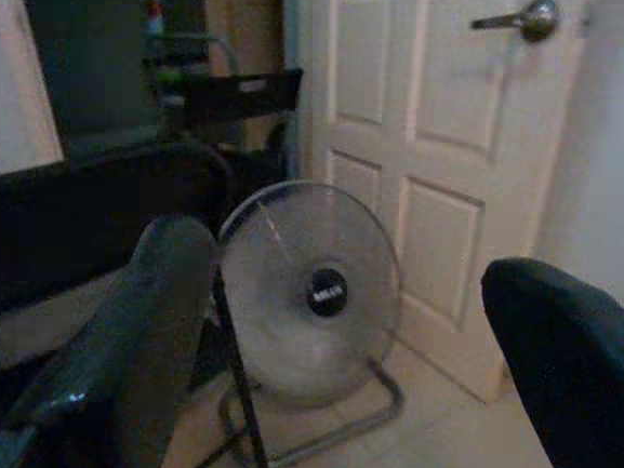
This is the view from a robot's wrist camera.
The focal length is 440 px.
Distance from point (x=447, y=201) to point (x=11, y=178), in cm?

78.9

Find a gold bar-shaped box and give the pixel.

not in the image

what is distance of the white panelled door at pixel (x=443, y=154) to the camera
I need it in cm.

92.1

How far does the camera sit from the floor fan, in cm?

80.1

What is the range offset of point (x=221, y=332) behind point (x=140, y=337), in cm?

62.0

